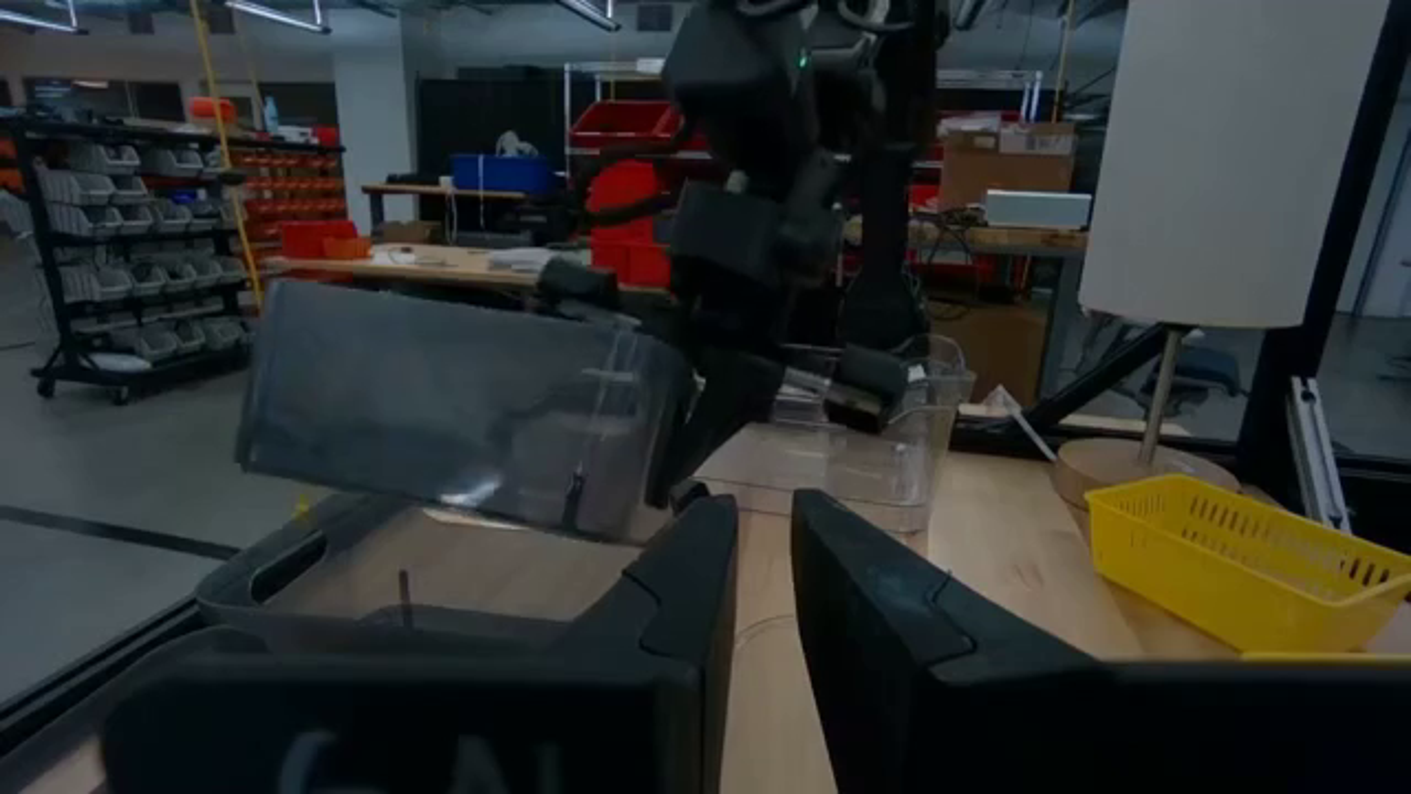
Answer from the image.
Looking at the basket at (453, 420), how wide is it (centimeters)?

7.7 centimeters

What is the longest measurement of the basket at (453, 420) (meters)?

0.165 meters

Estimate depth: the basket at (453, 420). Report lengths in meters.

0.278 meters

